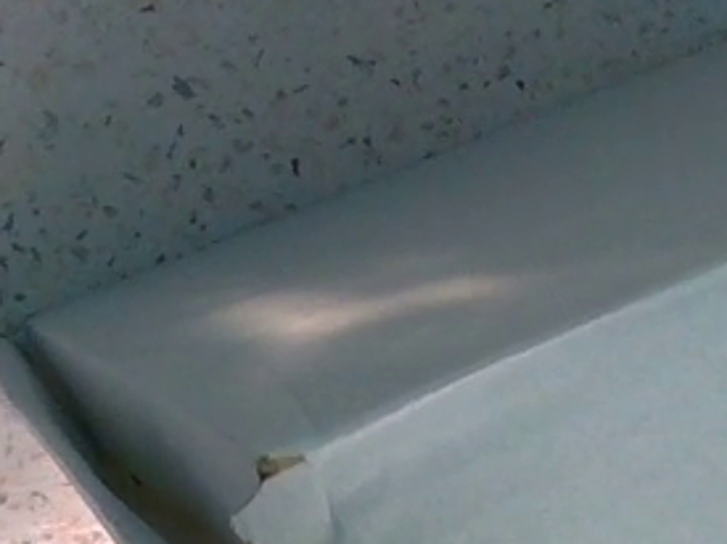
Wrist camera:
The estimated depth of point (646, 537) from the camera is 9.5cm.
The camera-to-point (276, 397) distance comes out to 10.0cm.
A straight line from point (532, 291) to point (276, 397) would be 3.0cm long.
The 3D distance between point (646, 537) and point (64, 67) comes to 14.2cm.
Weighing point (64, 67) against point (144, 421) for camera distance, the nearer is point (144, 421).
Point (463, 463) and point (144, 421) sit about 4.6cm from each other.
